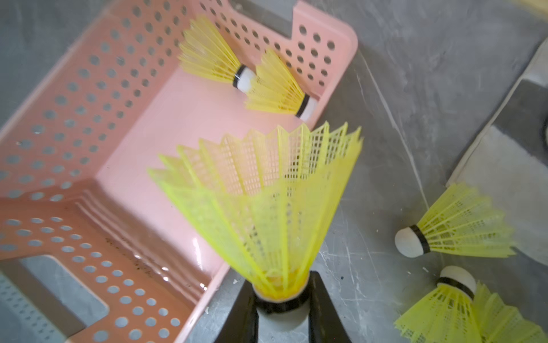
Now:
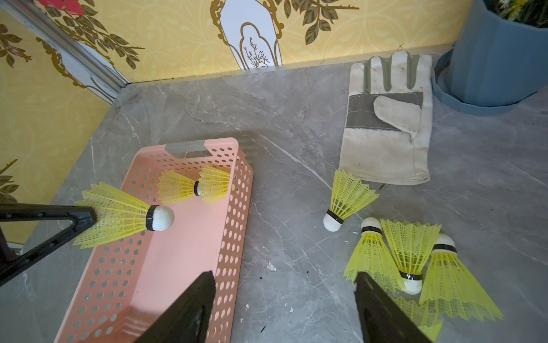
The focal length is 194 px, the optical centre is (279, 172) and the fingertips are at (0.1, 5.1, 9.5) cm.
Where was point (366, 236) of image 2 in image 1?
[449, 293]
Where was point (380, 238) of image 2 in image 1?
[469, 307]
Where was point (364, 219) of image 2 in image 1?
[451, 265]
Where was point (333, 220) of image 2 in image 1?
[416, 244]
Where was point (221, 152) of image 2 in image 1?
[310, 42]
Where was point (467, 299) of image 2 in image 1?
out of view
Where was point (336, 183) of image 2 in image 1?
[448, 197]
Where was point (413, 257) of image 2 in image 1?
out of view
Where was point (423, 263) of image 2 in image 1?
out of view
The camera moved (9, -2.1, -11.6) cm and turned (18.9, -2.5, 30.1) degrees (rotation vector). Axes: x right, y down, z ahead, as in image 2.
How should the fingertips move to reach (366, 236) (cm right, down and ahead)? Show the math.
Match in image 1: (449, 293)
Lens distortion: small
Without the rotation = (449, 293) rotated by (-18.9, 2.5, -30.1) degrees = (572, 263)
Shift in x = 572 - 366 = 206 px
Pixels from centre = 572 - 279 = 293 px
Depth = (focal length * move right - pixels from centre * move ahead) / shift = (194 * 9 - 293 * (-11.6)) / 206 = (1746 - (-3398.8)) / 206 = 5144.8 / 206 = 25.0 cm
Right of the camera ~ 11.2 cm
Down from the camera ~ 7.7 cm
Offset = (right, down, depth) - fingertips = (11.2, 7.7, 25.0) - (0.1, 5.1, 9.5) = (11.1, 2.6, 15.5) cm
Between the fingers? no
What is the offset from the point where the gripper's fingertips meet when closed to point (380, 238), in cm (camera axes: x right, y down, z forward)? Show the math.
Match in image 1: (469, 307)
Lens distortion: small
Without the rotation = (469, 307) rotated by (-18.9, 2.5, -30.1) degrees = (611, 267)
Shift in x = 611 - 380 = 231 px
Pixels from centre = 611 - 279 = 332 px
Depth = (focal length * move right - pixels from centre * move ahead) / shift = (194 * 9 - 332 * (-11.6)) / 231 = (1746 - (-3851.2)) / 231 = 5597.2 / 231 = 24.2 cm
Right of the camera ~ 12.6 cm
Down from the camera ~ 7.6 cm
Offset = (right, down, depth) - fingertips = (12.6, 7.6, 24.2) - (0.1, 5.1, 9.5) = (12.5, 2.5, 14.7) cm
Between the fingers? no
